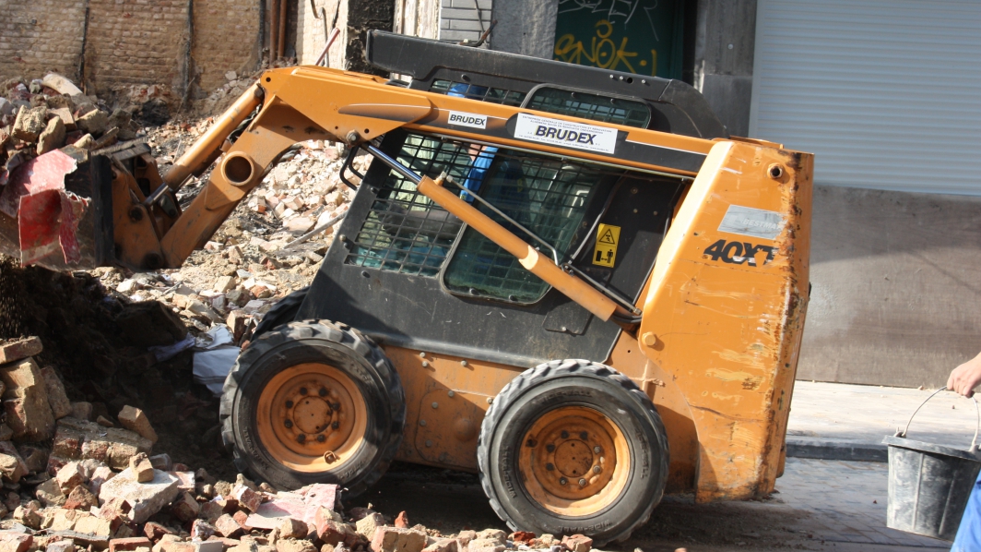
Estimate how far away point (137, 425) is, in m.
5.359
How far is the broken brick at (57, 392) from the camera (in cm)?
531.2
